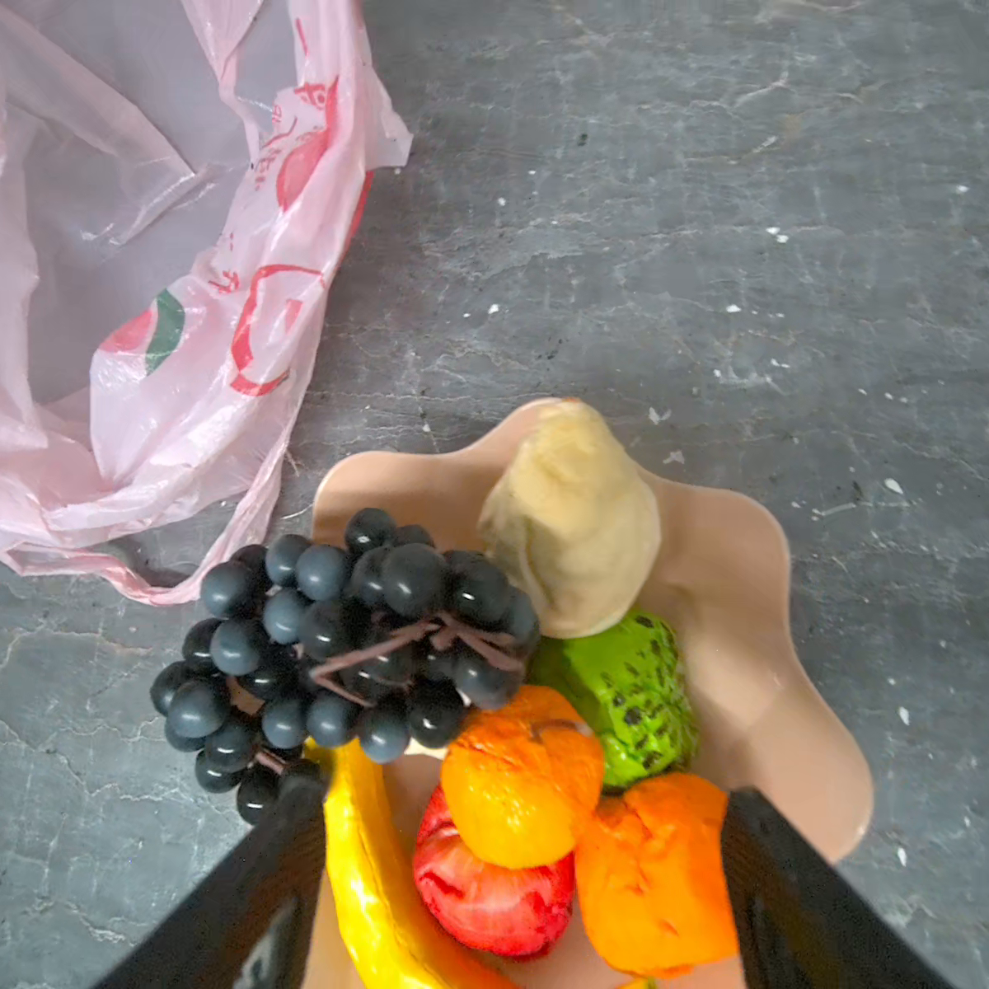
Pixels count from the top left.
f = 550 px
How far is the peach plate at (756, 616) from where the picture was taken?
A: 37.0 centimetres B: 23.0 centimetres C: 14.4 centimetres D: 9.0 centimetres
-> B
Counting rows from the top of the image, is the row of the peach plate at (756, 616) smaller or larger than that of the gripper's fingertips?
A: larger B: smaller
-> B
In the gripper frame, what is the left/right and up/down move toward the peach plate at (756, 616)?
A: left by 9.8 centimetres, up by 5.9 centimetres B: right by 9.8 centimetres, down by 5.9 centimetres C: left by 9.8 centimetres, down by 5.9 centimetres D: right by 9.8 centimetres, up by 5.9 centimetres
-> B
